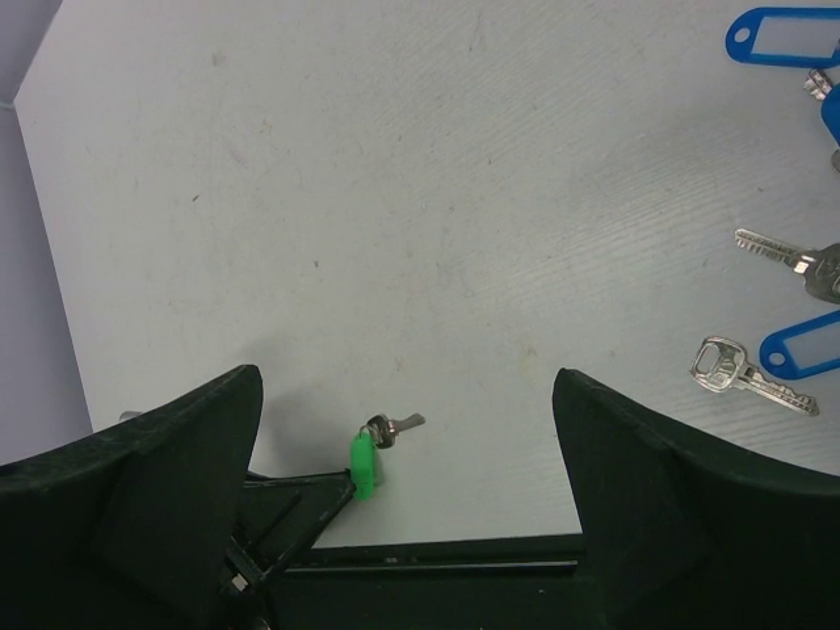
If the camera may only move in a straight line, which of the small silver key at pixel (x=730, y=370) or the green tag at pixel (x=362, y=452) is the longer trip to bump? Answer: the green tag
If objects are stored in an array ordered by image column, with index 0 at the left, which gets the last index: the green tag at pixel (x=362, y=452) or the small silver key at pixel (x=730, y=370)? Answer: the small silver key
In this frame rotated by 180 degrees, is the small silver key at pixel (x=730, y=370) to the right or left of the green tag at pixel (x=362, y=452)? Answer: left
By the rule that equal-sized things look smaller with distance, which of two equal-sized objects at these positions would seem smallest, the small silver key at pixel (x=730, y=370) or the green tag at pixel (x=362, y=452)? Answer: the green tag
